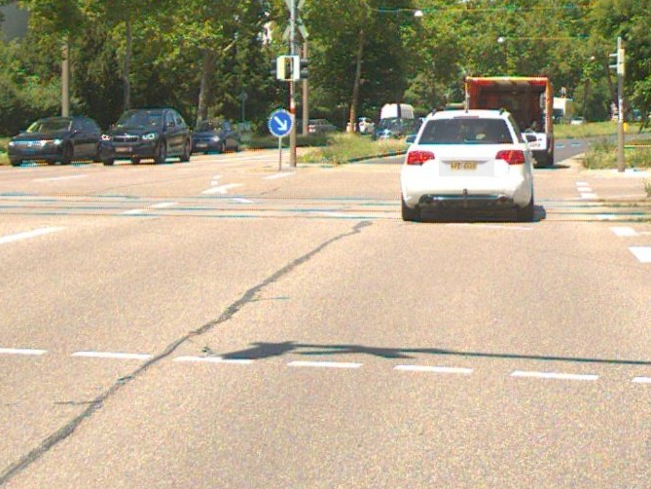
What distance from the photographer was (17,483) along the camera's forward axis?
662cm

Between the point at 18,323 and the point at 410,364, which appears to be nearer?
the point at 410,364

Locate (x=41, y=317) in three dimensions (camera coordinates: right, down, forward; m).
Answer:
(-2.01, 0.48, 11.52)

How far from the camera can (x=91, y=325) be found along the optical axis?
10949 mm

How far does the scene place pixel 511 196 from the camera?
19.5 metres

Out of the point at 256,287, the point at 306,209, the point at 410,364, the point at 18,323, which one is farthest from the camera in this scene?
the point at 306,209

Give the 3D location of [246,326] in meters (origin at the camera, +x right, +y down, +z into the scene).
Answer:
(-0.53, 0.52, 10.83)

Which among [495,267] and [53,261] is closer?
[495,267]

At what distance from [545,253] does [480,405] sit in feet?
24.9

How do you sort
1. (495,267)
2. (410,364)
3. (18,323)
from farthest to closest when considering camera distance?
(495,267), (18,323), (410,364)

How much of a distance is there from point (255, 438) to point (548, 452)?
134 centimetres

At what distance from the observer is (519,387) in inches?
333

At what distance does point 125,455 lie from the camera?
710cm

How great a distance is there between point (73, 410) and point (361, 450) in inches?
69.4

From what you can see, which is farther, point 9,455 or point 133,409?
point 133,409

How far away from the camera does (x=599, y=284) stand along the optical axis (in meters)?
12.7

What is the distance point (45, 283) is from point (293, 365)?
500 cm

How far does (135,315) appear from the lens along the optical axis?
37.6 ft

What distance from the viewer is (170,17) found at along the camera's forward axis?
74329 millimetres

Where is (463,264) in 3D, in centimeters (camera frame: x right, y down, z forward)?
(128, 18, 1452)

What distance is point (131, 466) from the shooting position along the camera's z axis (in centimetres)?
691

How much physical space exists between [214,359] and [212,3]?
7093 centimetres

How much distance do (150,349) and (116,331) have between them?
77 centimetres
